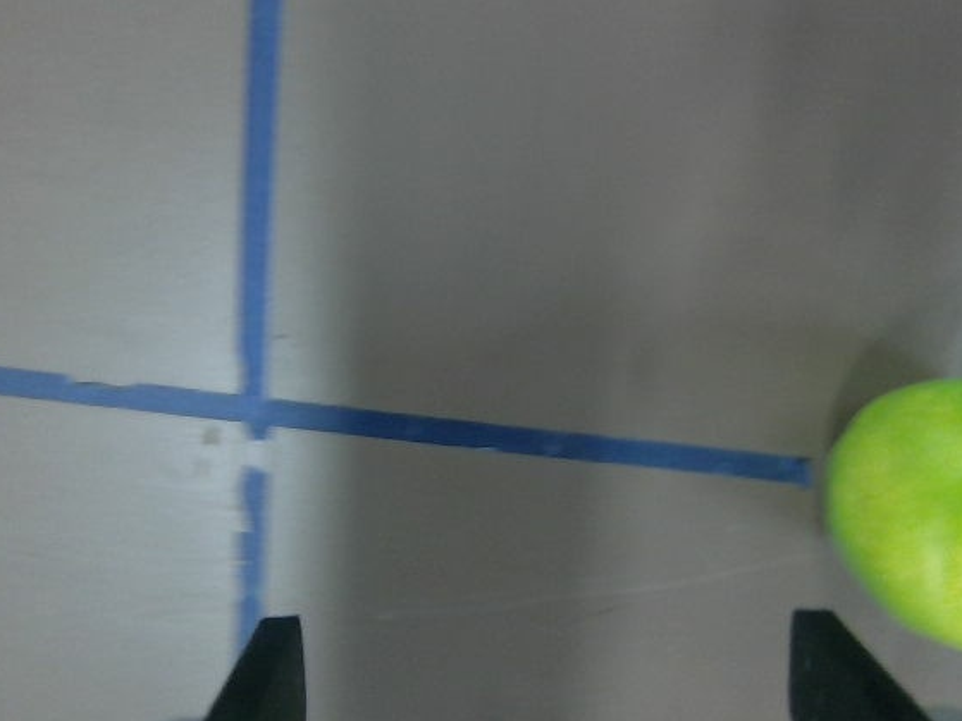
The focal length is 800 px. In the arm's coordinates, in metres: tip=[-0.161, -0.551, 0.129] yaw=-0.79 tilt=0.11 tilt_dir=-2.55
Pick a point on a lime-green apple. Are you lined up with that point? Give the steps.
Lime-green apple: pixel (947, 494)
Where the gripper would land: (523, 415)
Error right in the picture ≈ 0.128 m
Error up in the picture ≈ -0.010 m
Picture right, in the arm's axes = (cos(yaw), sin(yaw)) = (cos(-0.79), sin(-0.79)) = (0.704, -0.710)
Picture up, in the arm's axes = (-sin(yaw), cos(yaw)) = (0.710, 0.704)
Move = error right * picture right + error up * picture up = 0.128 * (0.704, -0.710) + (-0.010) * (0.710, 0.704) = (0.083, -0.098) m
Goal = tip + move = (-0.161, -0.551) + (0.083, -0.098) = (-0.078, -0.649) m
Length of the move = sqrt(0.083^2 + (-0.098)^2) = 0.128 m
Lined up (within 0.02 m)? 0.128 >= 0.02, so no
